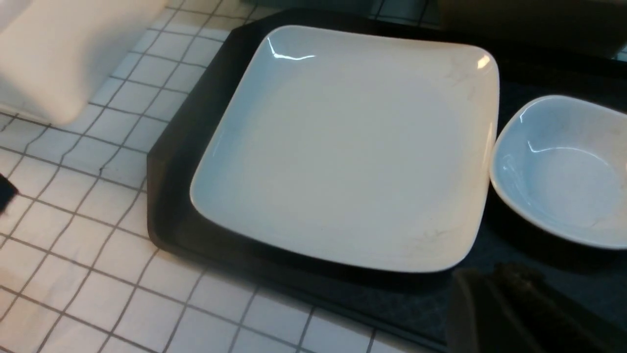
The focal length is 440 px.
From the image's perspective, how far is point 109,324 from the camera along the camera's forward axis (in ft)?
1.176

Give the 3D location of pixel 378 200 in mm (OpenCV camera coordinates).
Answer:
(49, 14, 386)

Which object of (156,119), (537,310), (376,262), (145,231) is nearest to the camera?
(537,310)

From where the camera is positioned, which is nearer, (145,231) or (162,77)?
(145,231)

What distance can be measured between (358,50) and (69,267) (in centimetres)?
34.0

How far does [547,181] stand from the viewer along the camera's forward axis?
377 mm

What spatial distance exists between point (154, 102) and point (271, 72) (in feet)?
0.426

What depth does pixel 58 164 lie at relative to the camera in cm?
44.7

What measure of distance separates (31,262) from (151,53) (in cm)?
25.8

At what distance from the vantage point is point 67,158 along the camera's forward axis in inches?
17.69

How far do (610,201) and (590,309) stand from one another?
95mm

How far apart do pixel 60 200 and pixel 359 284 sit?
0.294m

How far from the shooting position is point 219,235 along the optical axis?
0.386m

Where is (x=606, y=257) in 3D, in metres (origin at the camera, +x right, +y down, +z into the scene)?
(0.214, 0.055, 0.337)

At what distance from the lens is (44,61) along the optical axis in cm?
41.4

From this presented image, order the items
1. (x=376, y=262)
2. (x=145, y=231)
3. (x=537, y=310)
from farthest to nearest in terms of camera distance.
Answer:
(x=145, y=231) > (x=376, y=262) > (x=537, y=310)

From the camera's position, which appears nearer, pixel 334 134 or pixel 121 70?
pixel 334 134

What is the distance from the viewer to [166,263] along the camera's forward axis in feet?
1.247

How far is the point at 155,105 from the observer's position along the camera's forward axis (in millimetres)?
473

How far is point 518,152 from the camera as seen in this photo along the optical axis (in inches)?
14.88

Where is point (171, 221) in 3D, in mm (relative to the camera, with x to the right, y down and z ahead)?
(-135, 33, 398)

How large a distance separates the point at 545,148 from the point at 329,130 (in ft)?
0.631
